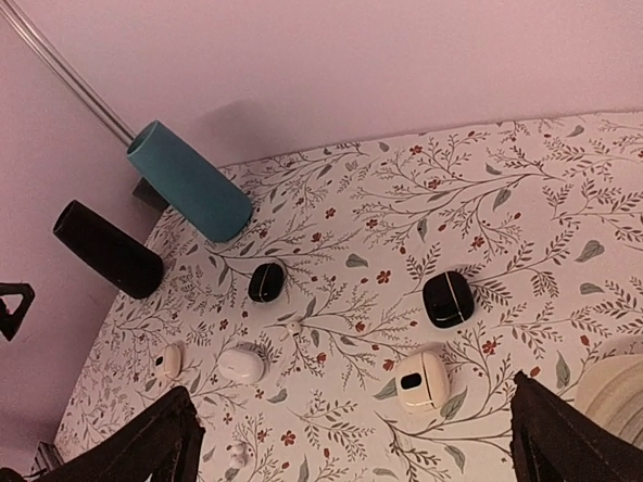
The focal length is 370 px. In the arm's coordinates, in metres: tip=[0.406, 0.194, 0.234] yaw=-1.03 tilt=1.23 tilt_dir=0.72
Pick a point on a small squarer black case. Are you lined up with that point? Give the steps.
Small squarer black case: pixel (448, 296)
Spot straight below the gripper: (483, 454)
Offset right in the picture ≈ -0.004 m
Offset up in the picture ≈ 0.140 m
Picture right, in the arm's axes = (cos(yaw), sin(yaw)) = (cos(-1.03), sin(-1.03)) = (0.515, -0.857)
Picture up, in the arm's axes = (-sin(yaw), cos(yaw)) = (0.857, 0.515)
Move = offset right × picture right + offset up × picture up = -0.004 × (0.515, -0.857) + 0.140 × (0.857, 0.515) = (0.118, 0.076) m
Goal = tip + move = (0.406, 0.194) + (0.118, 0.076) = (0.524, 0.270) m
Length of the move = √(0.118² + 0.076²) = 0.140 m
Lined up (within 0.02 m)? 0.140 ≥ 0.02, so no
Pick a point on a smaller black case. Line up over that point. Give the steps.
Smaller black case: pixel (268, 276)
Spot straight below the gripper: (483, 454)
Offset right in the picture ≈ -0.217 m
Offset up in the picture ≈ 0.233 m
Picture right, in the arm's axes = (cos(yaw), sin(yaw)) = (cos(-1.03), sin(-1.03)) = (0.515, -0.857)
Picture up, in the arm's axes = (-sin(yaw), cos(yaw)) = (0.857, 0.515)
Move = offset right × picture right + offset up × picture up = -0.217 × (0.515, -0.857) + 0.233 × (0.857, 0.515) = (0.088, 0.306) m
Goal = tip + move = (0.406, 0.194) + (0.088, 0.306) = (0.494, 0.500) m
Length of the move = √(0.088² + 0.306²) = 0.318 m
Lined up to begin with (within 0.02 m)? 0.318 ≥ 0.02, so no
